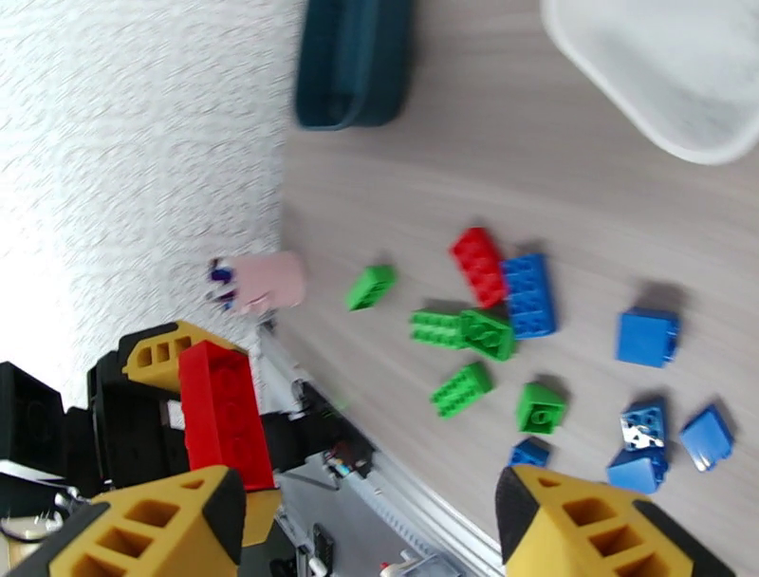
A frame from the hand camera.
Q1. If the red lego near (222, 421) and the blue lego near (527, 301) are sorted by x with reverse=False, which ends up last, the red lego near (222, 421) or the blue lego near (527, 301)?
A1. the blue lego

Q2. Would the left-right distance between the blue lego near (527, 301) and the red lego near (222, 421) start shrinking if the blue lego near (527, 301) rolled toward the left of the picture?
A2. yes

